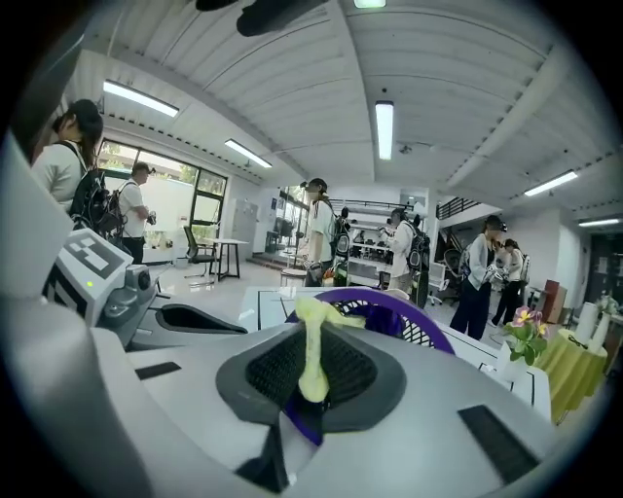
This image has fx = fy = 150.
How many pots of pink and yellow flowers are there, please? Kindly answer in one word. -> One
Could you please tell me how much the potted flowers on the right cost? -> Sorry, the photo can't show that.
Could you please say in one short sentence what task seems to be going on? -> The gripper seems to be handling a soft, pale yellow item near a purple basket.
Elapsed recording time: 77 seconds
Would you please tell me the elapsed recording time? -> 77 seconds
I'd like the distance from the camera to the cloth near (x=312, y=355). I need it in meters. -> Approximately 0.10 m.
